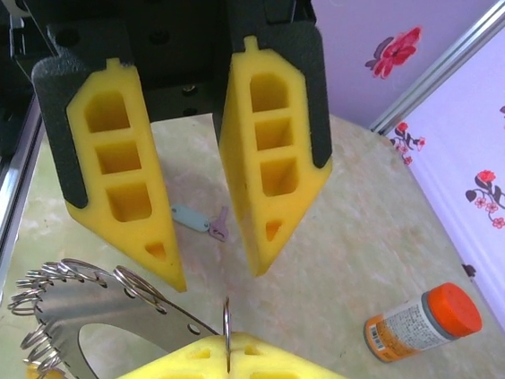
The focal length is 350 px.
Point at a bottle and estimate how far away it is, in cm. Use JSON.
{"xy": [444, 315], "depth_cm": 33.5}
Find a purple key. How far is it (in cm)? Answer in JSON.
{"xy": [219, 232], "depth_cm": 39.6}
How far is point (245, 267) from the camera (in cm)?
38.6
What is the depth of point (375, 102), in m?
0.84
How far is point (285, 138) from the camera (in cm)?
10.2
